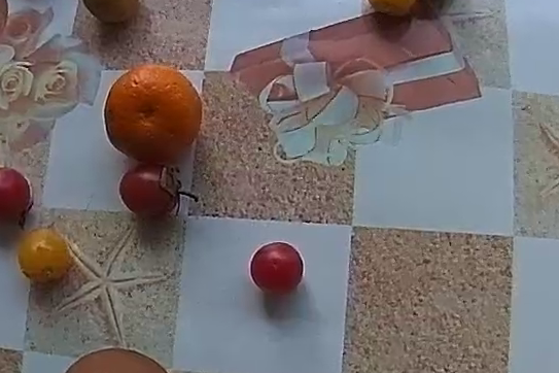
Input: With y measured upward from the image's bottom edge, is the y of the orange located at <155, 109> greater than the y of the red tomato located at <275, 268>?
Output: yes
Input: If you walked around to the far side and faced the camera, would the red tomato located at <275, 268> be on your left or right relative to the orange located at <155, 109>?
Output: left
